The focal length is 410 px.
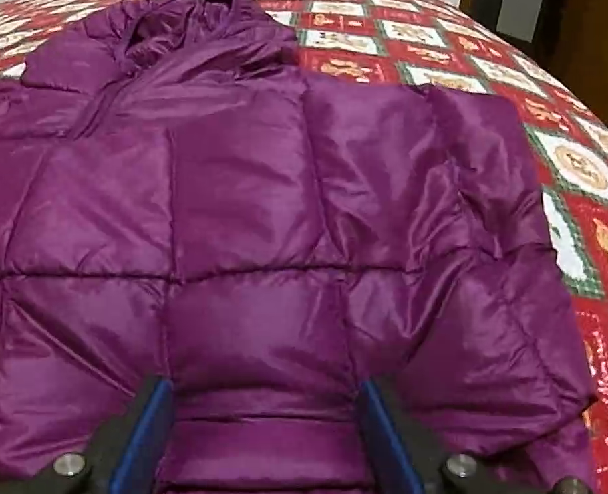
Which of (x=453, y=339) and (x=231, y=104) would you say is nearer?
(x=453, y=339)

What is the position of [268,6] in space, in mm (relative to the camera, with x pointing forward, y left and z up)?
(519, 42, 350)

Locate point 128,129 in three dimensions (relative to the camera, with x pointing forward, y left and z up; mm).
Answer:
(188, 87, 61)

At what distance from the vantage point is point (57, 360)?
0.097m

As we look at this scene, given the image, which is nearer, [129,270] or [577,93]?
[129,270]

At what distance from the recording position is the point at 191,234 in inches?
5.30

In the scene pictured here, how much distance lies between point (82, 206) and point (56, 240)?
1.9 cm

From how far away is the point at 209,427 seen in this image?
93 millimetres

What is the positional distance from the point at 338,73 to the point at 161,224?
242 mm

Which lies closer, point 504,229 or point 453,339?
point 453,339

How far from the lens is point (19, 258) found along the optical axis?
120 mm

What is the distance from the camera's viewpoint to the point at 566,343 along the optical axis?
108 millimetres

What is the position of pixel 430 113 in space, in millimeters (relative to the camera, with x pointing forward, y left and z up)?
(173, -58, 61)

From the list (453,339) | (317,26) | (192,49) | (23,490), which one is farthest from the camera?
(317,26)

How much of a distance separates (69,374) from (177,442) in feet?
0.118

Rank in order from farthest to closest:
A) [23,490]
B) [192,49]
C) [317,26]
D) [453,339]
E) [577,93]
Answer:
1. [577,93]
2. [317,26]
3. [192,49]
4. [453,339]
5. [23,490]

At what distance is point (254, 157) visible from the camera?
16.3 cm

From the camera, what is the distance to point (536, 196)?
15.0 centimetres

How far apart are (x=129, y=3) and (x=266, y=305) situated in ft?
1.231

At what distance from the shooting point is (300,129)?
17.6cm

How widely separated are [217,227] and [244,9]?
0.309m

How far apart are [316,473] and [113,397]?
0.056 metres

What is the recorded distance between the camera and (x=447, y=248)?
0.136 meters
